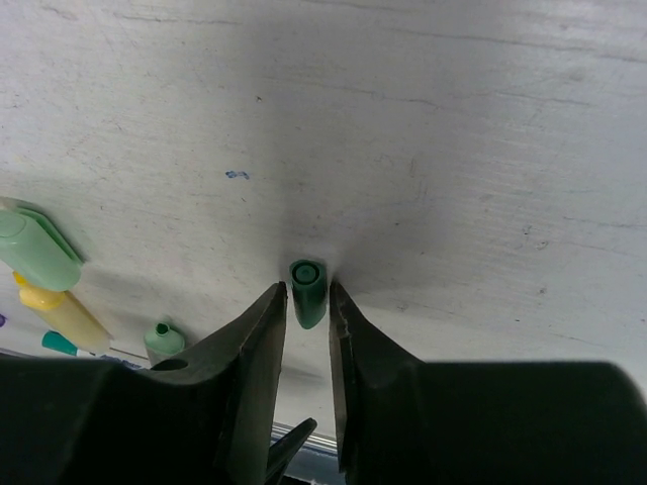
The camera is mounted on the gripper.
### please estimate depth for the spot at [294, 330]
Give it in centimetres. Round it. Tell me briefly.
Roughly 19 cm.

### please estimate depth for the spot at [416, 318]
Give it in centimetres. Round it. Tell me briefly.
Roughly 15 cm.

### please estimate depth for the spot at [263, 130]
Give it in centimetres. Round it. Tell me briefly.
Roughly 9 cm.

